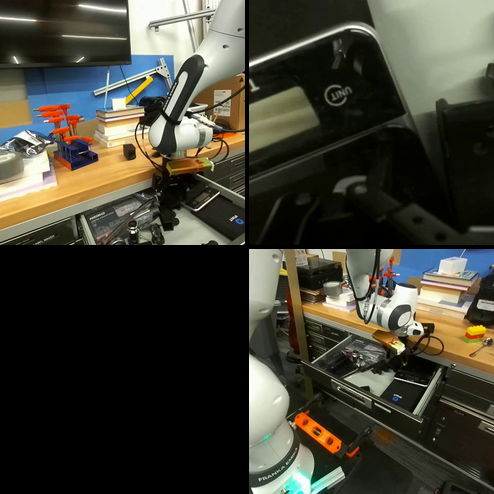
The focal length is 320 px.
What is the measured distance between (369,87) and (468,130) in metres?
0.052

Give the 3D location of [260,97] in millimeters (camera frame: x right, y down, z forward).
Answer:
(-51, -12, 159)

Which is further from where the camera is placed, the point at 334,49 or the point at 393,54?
the point at 393,54

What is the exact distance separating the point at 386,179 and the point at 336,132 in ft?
0.144

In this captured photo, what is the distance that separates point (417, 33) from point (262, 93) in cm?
8.7

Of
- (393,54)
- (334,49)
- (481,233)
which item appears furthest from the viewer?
(393,54)

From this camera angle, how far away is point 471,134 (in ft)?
0.487

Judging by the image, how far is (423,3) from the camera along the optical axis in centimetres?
17.4

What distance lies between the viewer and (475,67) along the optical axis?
0.599 ft

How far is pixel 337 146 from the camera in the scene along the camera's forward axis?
165mm

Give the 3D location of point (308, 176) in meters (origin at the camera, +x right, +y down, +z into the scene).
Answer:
(-0.031, 0.027, 0.170)

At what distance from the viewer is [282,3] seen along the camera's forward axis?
0.517ft

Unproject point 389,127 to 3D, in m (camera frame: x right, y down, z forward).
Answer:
(0.009, 0.002, 0.161)

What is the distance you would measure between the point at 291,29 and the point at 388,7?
0.054 metres

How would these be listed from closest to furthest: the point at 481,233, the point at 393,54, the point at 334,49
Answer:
the point at 481,233
the point at 334,49
the point at 393,54

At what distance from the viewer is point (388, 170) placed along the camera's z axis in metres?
0.135

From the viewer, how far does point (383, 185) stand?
4.97 inches

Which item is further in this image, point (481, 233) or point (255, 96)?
point (255, 96)

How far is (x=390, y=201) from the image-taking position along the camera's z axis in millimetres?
106

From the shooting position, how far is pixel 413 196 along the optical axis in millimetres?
172

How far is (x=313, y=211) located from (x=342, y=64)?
0.072 meters

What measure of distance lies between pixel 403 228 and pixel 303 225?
0.031 meters

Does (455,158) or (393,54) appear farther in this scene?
(393,54)
